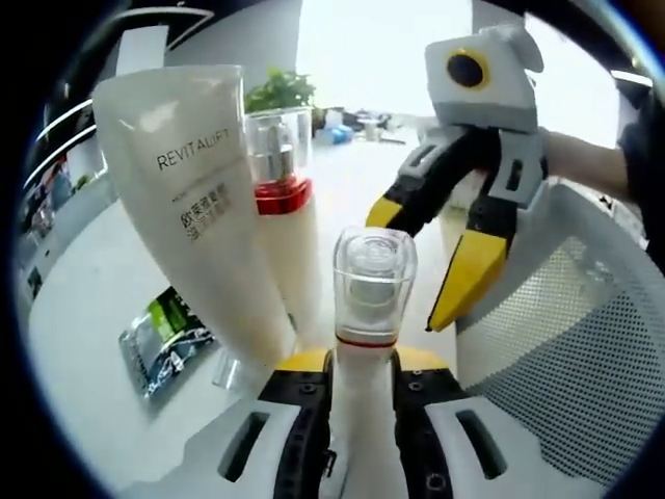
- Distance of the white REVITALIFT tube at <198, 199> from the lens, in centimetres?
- 5.0 cm.
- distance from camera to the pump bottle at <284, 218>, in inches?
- 3.8 in.
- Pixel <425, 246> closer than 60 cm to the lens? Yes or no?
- Yes.
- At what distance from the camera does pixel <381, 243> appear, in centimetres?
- 7.9 cm.
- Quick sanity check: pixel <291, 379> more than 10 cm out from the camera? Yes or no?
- No.
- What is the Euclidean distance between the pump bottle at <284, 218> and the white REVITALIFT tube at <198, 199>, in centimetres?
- 4.8 cm.
